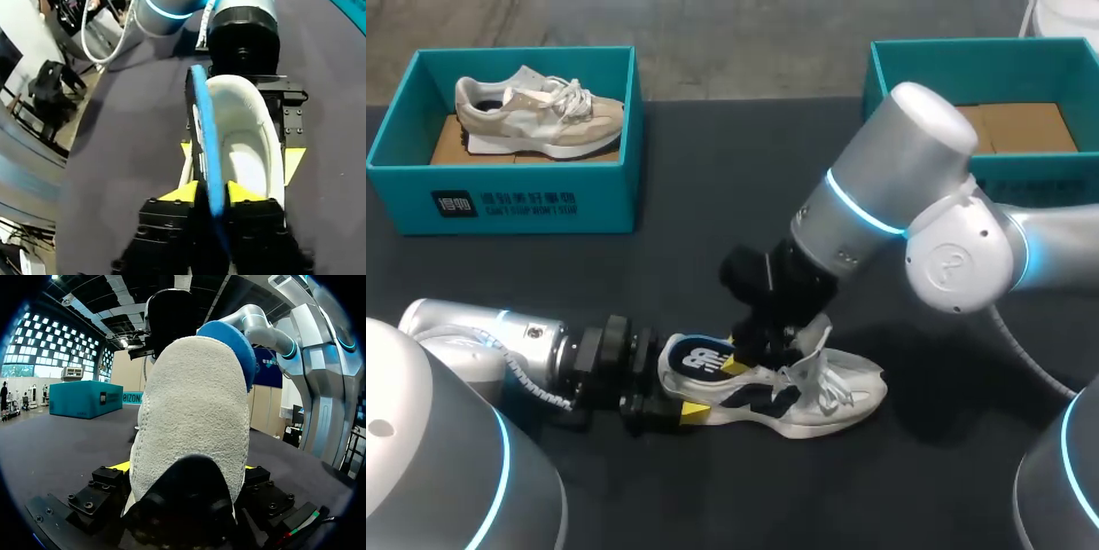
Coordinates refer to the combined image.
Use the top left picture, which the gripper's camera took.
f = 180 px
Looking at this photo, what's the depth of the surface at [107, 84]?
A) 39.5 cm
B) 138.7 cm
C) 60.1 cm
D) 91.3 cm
A

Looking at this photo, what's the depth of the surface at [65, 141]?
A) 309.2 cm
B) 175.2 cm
B

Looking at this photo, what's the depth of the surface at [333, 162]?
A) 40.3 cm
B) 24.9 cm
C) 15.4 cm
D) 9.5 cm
C

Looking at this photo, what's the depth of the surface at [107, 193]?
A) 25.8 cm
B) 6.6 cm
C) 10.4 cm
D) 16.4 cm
A

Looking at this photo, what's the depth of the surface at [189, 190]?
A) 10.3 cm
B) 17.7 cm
A

